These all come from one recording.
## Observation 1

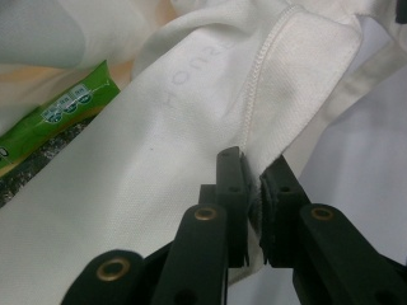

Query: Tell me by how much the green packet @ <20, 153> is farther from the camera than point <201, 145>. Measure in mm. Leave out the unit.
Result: 29
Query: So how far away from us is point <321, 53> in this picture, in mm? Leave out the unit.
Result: 94
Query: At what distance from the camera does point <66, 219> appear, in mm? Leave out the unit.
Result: 156
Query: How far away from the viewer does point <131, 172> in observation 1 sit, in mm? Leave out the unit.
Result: 152
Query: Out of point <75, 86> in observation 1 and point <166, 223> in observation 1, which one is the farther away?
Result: point <75, 86> in observation 1
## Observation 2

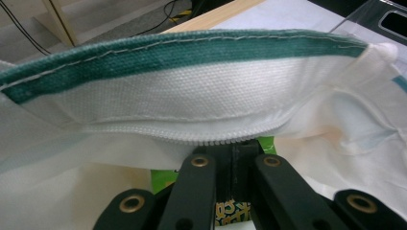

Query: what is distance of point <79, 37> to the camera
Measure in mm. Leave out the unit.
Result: 1383
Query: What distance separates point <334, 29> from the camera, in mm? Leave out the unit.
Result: 430
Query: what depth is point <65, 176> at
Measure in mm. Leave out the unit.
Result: 226
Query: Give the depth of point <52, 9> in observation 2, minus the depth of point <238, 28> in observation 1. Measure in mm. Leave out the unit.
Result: 978
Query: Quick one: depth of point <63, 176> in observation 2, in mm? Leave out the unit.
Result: 225
